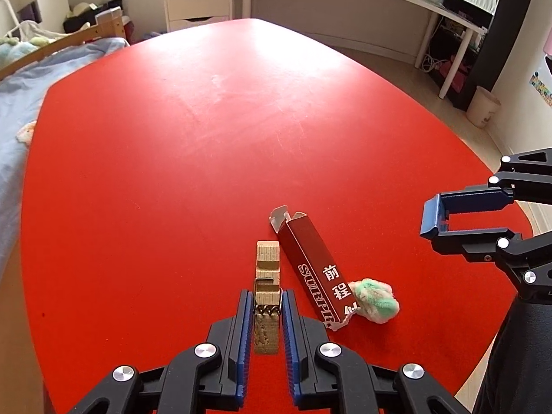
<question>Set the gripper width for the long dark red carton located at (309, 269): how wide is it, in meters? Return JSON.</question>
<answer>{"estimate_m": 0.025}</answer>
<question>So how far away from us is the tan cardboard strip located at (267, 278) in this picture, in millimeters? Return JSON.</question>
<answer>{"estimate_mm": 126}</answer>
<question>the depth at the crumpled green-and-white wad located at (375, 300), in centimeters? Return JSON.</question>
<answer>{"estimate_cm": 15.5}</answer>
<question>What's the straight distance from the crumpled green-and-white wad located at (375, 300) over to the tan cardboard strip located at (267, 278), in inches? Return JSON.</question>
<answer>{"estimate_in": 3.0}</answer>
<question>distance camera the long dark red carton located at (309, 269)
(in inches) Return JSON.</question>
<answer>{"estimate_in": 6.7}</answer>
